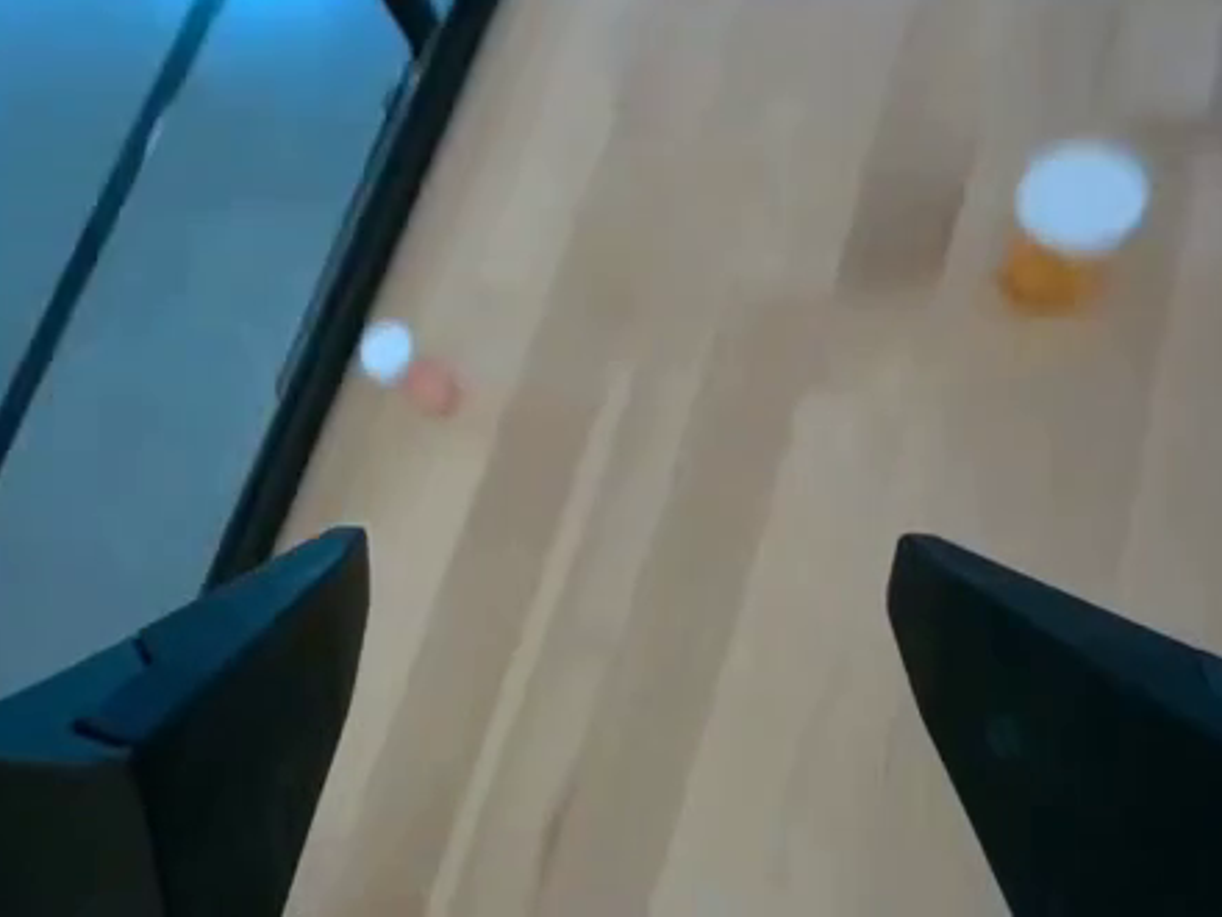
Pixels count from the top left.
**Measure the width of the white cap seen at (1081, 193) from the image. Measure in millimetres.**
46 mm.

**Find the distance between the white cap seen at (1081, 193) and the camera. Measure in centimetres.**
34.8 cm.

